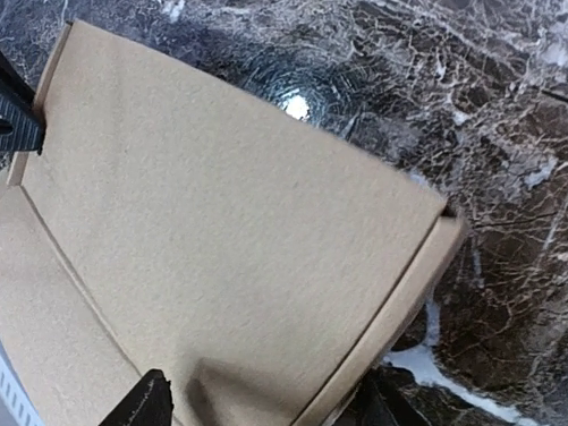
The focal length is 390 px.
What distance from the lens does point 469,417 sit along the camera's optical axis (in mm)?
124

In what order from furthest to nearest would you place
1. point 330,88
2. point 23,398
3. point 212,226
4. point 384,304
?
point 23,398
point 330,88
point 212,226
point 384,304

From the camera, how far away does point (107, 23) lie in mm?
218

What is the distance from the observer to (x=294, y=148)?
9.1 centimetres

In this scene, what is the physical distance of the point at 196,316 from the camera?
0.102m

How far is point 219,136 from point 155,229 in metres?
0.035

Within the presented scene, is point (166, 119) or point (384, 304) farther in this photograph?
point (166, 119)

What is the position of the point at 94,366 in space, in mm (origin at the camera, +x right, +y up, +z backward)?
(-65, -55, -118)

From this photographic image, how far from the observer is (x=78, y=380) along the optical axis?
11.8 cm

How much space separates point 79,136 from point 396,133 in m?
0.125

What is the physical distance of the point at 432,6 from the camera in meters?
0.141

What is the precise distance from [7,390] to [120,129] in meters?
0.260

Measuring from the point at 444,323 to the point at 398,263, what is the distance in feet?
0.236

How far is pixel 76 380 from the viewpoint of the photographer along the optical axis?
0.390 feet

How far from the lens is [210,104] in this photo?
105 mm

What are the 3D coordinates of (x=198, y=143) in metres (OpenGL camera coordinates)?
(-0.024, 0.019, -0.106)

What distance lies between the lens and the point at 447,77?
0.452 ft

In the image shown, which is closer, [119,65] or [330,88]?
[119,65]

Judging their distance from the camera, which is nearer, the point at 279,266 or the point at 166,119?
the point at 279,266

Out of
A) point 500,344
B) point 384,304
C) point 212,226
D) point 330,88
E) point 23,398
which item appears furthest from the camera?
point 23,398

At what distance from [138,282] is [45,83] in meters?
0.114

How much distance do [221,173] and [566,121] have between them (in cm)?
12.8

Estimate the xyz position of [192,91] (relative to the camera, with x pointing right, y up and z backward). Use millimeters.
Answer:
(-27, 36, -108)
